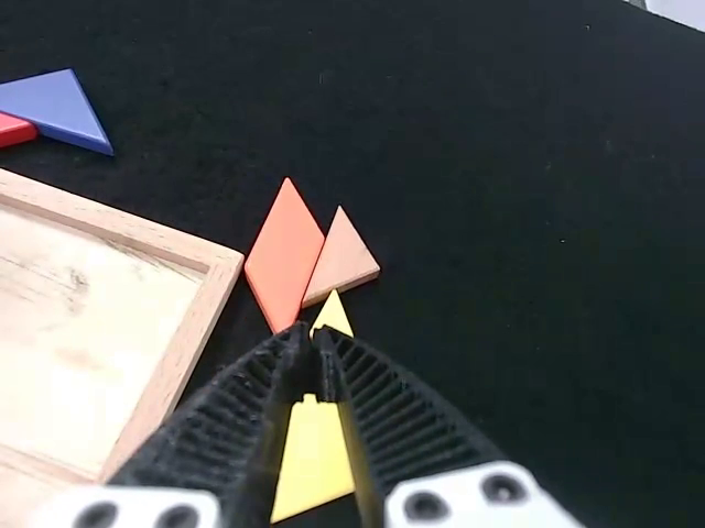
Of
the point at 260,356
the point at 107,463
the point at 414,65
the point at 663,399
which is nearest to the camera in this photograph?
the point at 260,356

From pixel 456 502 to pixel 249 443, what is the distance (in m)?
0.04

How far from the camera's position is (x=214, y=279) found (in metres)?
0.18

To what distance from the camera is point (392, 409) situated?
0.10 meters

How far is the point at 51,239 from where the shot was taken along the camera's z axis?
7.06 inches

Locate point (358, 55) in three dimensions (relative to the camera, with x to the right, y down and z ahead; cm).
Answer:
(0.6, -10.4, 25.9)

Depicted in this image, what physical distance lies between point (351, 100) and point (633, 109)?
163mm

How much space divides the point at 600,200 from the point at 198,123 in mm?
191

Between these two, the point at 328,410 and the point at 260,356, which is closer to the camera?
the point at 260,356

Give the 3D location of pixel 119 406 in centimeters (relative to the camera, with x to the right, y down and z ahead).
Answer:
(-7.1, 4.7, 15.7)

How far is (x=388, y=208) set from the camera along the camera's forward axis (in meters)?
0.22

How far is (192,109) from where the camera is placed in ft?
0.73

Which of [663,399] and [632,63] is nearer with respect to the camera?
[663,399]

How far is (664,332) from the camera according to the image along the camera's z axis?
0.695 ft

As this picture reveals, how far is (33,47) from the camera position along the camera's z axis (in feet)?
0.73

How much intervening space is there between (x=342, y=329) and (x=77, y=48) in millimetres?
177

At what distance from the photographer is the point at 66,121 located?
199mm

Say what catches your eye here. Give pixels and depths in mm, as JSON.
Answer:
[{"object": "pale orange small triangle", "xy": [340, 262], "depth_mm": 190}, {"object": "yellow wooden triangle", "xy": [312, 462], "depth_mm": 158}, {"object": "orange wooden parallelogram", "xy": [283, 255], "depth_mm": 189}]
